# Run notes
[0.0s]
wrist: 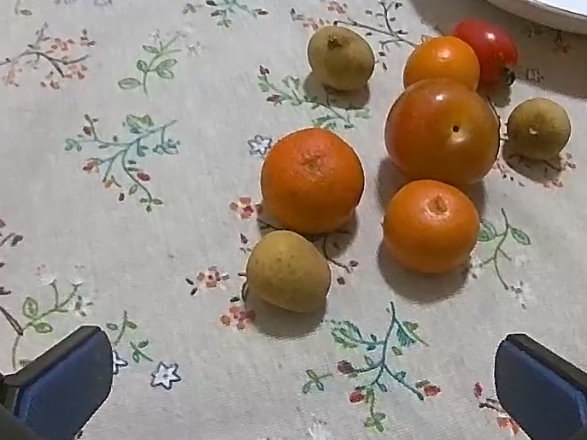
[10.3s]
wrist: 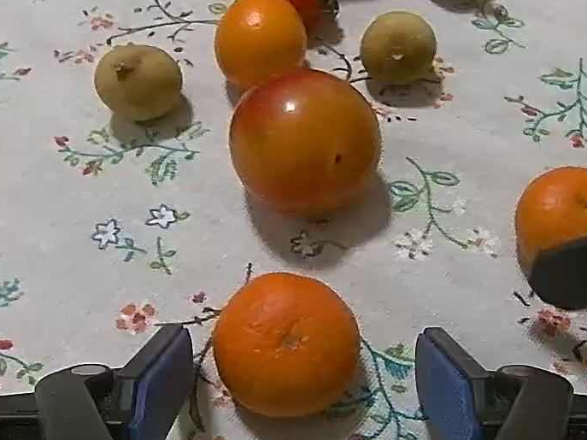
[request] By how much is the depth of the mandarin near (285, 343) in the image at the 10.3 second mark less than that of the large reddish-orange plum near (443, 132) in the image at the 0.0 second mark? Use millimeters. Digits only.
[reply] 83
